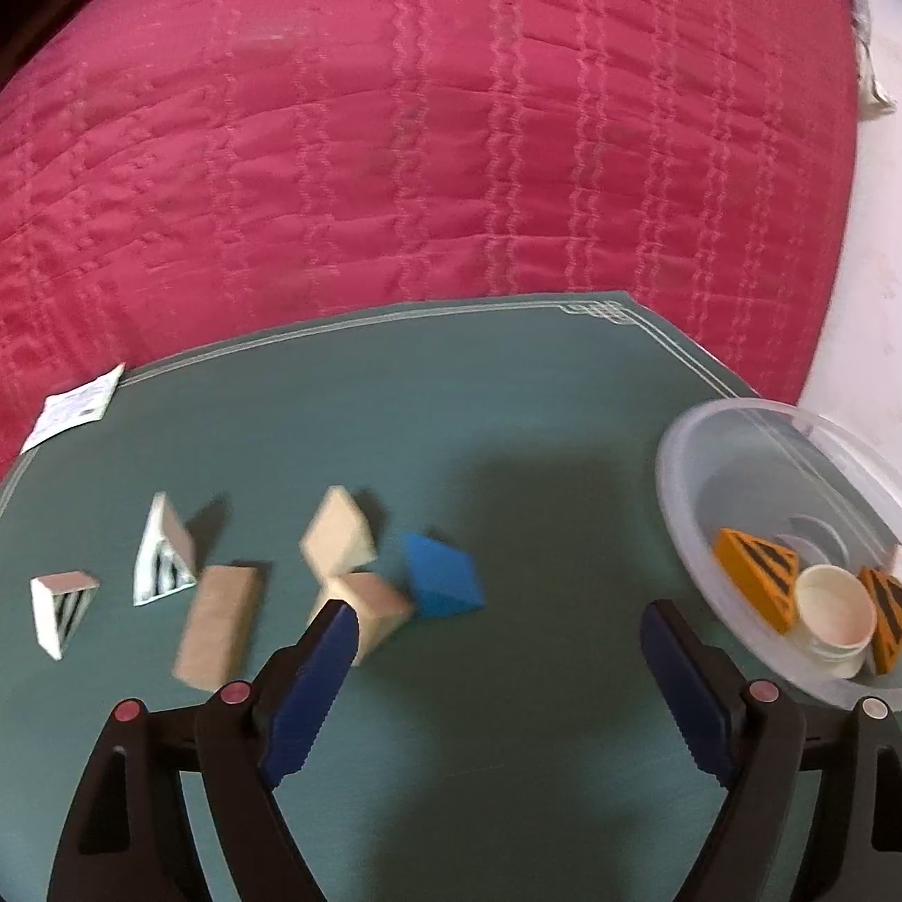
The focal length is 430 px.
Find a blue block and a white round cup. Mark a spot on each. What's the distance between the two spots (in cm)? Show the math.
Blue block: pixel (441, 576), depth: about 17.5 cm
White round cup: pixel (832, 617), depth: about 14.5 cm
Offset in the image plane: about 17.6 cm
Depth offset = 17.5 - 14.5 = 3.0 cm
Total distance = sqrt(offset in the image plane^2 + depth offset^2) = sqrt(17.6^2 + 3.0^2) = 17.9 cm
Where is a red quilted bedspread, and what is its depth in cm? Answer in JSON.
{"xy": [396, 152], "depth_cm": 33.0}
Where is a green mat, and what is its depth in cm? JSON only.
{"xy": [535, 415], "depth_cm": 29.1}
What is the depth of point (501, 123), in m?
0.330
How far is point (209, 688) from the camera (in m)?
0.130
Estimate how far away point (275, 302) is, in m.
0.389
